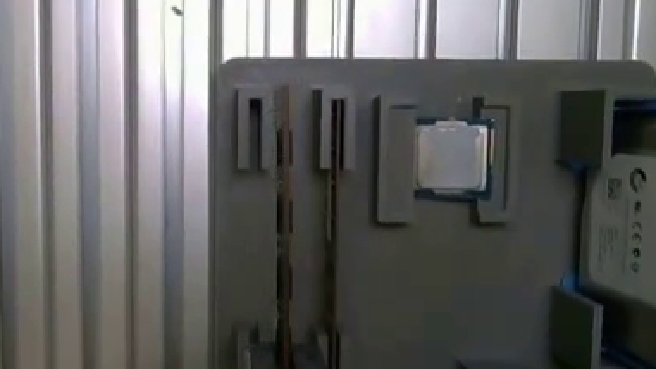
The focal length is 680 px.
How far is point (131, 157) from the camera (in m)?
0.322
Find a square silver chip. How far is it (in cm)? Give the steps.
Position in the image: (450, 147)
Edges: (415, 157), (489, 157)
Apparent size = 489 − 415 = 74 px
Physical size ≈ 3.3 cm
Depth = focal length × physical size / apparent size = 680 × 3.3 / 74 = 30.3 cm
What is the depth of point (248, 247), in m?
0.319
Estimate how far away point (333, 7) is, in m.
0.318
